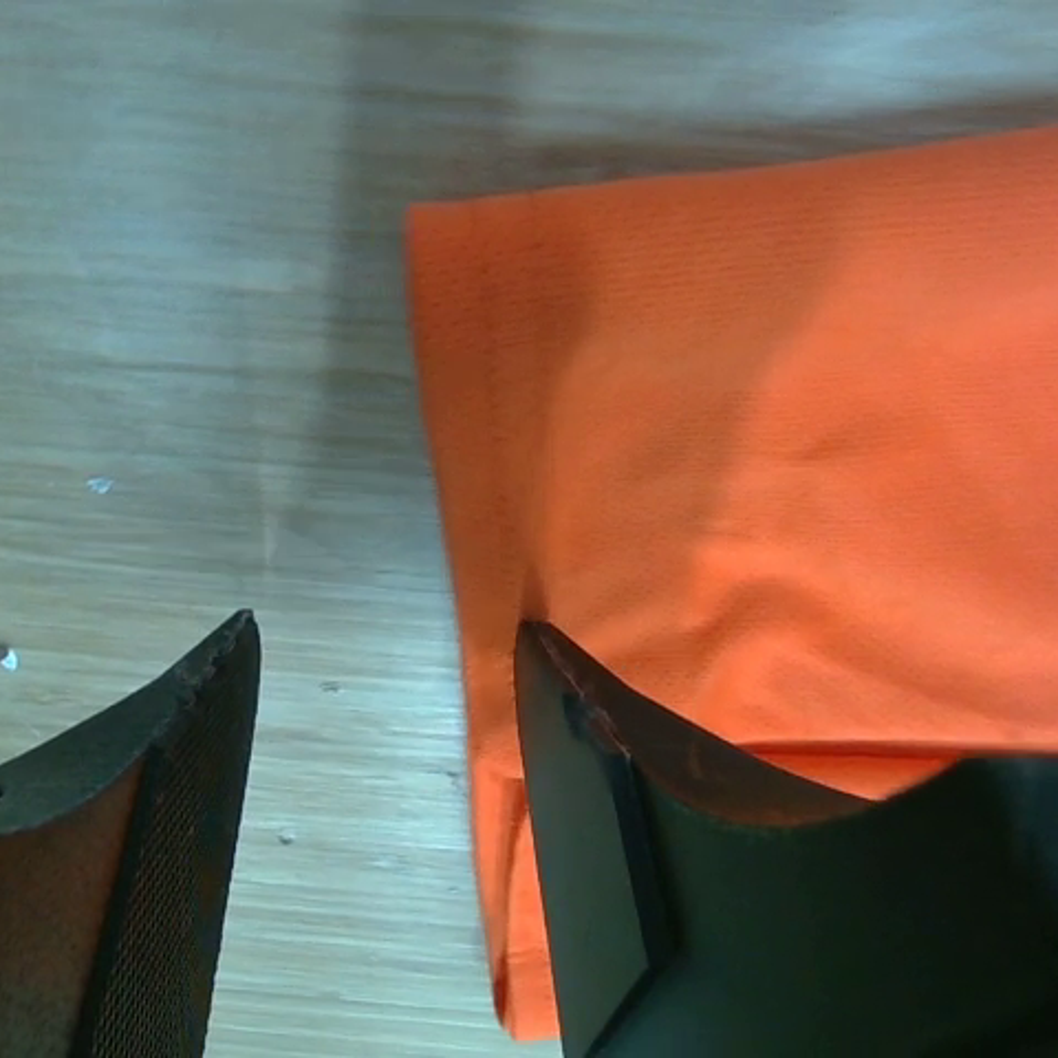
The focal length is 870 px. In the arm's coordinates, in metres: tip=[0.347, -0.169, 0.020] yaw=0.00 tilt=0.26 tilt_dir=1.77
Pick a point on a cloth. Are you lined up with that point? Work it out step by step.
Cloth: at (770, 424)
Spot straight below the gripper: (395, 604)
Error right in the picture ≈ 0.056 m
Error up in the picture ≈ 0.041 m
Picture right, in the arm's axes = (cos(yaw), sin(yaw)) = (cos(0.00), sin(0.00)) = (1.000, 0.000)
Picture up, in the arm's axes = (-sin(yaw), cos(yaw)) = (0.000, 1.000)
Move = error right × picture right + error up × picture up = 0.056 × (1.000, 0.000) + 0.041 × (0.000, 1.000) = (0.056, 0.041) m
New position = tip + move = (0.347, -0.169) + (0.056, 0.041) = (0.403, -0.128) m
Length of the move = √(0.056² + 0.041²) = 0.069 m
Lined up (within 0.02 m)? 0.069 ≥ 0.02, so no
